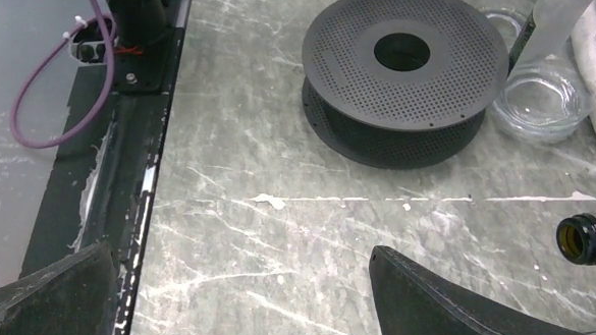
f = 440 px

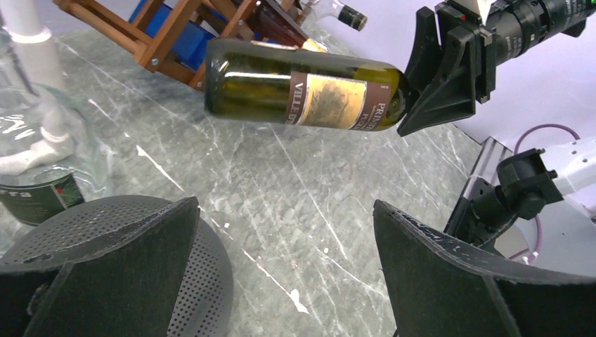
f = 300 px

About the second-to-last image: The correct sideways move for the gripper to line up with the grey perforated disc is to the right.
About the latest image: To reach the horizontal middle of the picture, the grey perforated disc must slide right.
